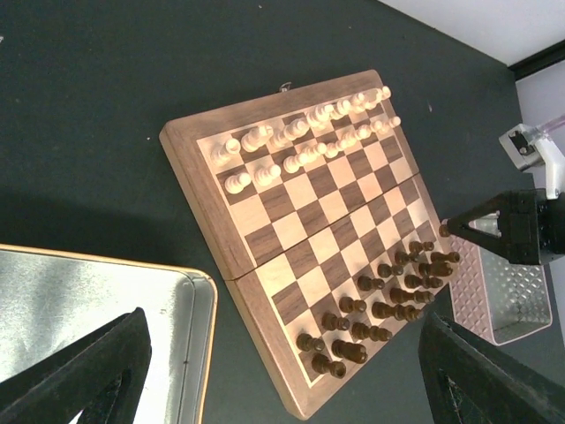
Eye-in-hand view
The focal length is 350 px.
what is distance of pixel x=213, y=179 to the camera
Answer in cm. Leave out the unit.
29.6
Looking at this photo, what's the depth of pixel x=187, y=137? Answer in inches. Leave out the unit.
11.4
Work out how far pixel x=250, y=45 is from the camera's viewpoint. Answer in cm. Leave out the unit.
37.1
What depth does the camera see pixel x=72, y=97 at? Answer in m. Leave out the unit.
0.272
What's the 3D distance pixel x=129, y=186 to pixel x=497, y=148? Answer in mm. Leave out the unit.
621
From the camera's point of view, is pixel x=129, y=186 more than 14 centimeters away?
Yes
